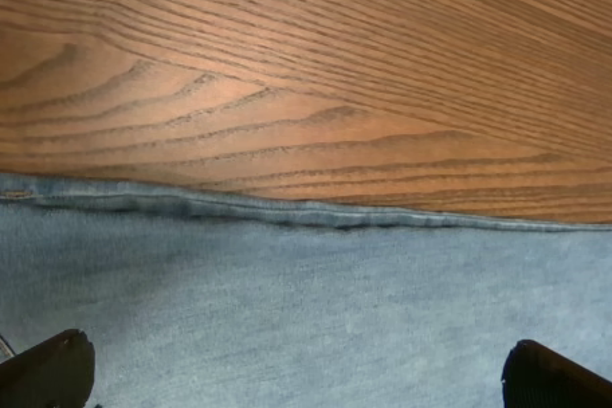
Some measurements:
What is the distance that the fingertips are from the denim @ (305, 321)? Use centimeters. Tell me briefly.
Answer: Around 18.1 centimeters to the denim @ (305, 321).
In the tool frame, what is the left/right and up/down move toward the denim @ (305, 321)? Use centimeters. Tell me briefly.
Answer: The gripper should go 0.2 centimeters right and 11.4 centimeters down.
